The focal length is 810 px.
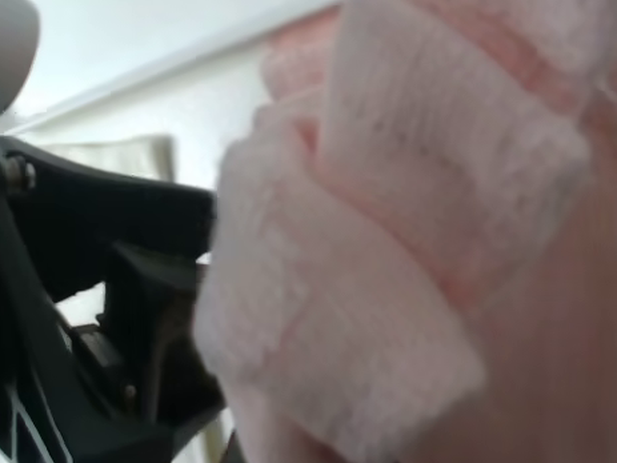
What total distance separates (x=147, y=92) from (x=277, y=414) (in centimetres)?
24.8

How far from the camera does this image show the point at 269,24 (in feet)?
0.821

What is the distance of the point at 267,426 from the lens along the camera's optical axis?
0.264 ft

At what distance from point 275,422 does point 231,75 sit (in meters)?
0.199

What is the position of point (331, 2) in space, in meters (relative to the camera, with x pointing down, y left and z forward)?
(-0.064, -0.006, 0.230)

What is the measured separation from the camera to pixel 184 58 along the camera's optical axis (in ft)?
0.943

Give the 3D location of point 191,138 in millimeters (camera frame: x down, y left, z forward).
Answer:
(-33, 42, 290)

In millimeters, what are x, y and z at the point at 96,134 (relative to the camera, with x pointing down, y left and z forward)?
(-42, 91, 349)

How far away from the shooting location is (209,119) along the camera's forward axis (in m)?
0.279

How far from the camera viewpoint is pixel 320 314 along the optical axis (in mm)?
80

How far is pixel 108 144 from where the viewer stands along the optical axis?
34.3 centimetres

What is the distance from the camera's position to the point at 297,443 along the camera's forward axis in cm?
8.1

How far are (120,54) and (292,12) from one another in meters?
0.107

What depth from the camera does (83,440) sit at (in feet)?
0.393

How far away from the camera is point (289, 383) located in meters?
0.080
